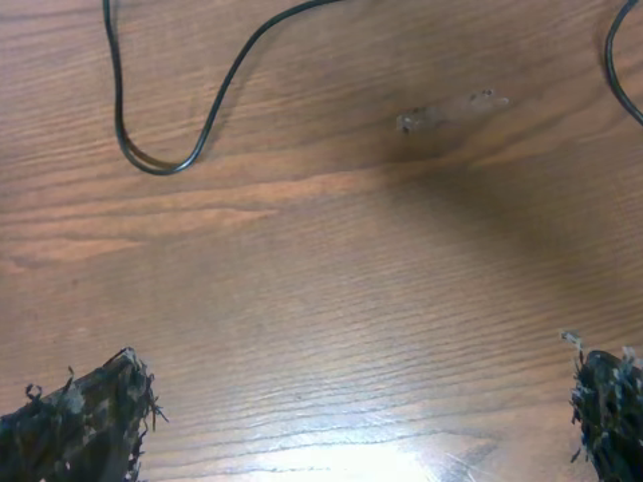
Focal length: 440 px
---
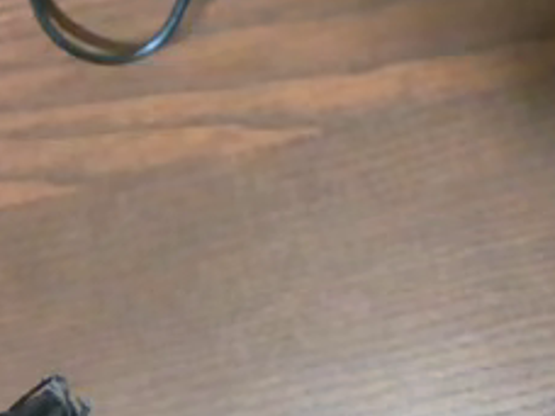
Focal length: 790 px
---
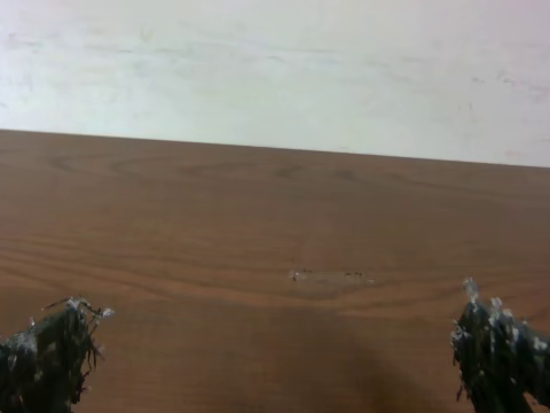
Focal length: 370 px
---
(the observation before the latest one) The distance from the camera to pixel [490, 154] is 29.7 cm.
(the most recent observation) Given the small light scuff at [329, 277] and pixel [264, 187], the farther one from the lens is pixel [264, 187].
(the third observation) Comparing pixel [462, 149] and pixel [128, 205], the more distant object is pixel [462, 149].
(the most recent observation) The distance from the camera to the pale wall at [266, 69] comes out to 55.5 cm.
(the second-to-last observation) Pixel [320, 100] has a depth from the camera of 32.2 cm.
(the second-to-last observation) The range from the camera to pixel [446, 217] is 30.0 cm.
